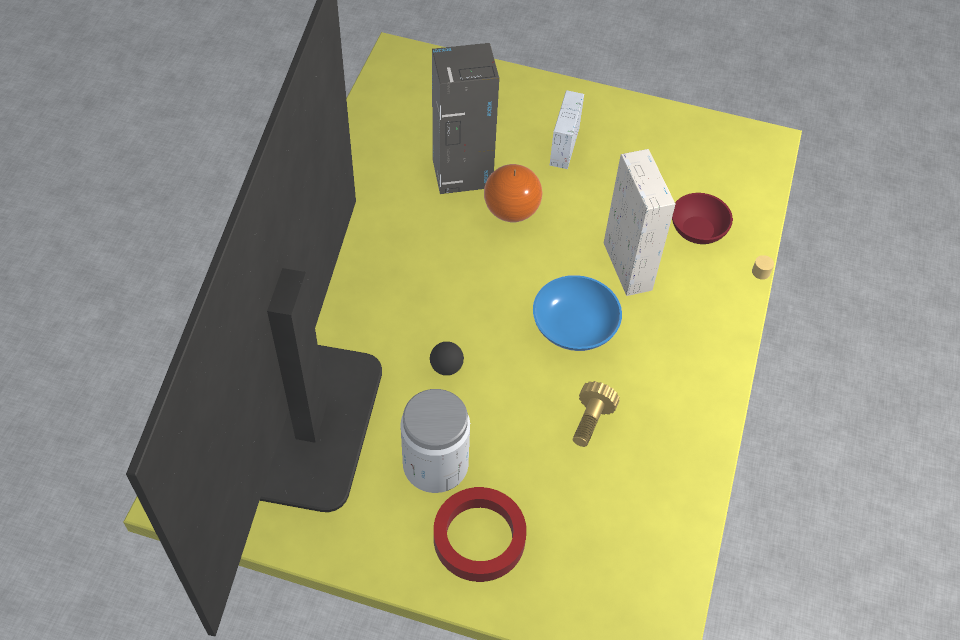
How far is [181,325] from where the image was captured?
233.0 centimetres

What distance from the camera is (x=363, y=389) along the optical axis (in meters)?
1.40

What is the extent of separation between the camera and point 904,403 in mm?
2276

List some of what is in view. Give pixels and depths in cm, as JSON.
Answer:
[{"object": "cylinder", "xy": [762, 267], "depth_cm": 150.6}, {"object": "box", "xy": [566, 129], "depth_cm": 156.9}]

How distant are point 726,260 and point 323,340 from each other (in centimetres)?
55.6

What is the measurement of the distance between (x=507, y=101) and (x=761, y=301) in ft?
1.62

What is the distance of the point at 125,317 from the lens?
7.668 ft

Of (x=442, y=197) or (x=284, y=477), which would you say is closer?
(x=284, y=477)

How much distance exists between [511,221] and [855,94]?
157.2cm

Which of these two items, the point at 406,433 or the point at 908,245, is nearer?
the point at 406,433

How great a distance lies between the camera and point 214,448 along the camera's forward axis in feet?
3.40

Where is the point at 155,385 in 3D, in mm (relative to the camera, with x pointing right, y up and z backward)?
(-648, -131, -2248)

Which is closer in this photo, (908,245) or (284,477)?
(284,477)

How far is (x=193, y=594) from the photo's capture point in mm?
1051

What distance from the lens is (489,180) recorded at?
1.53 meters

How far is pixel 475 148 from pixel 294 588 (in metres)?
0.93

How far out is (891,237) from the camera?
251.9 centimetres

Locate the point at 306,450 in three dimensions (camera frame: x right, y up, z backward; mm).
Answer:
(-207, -156, -1345)
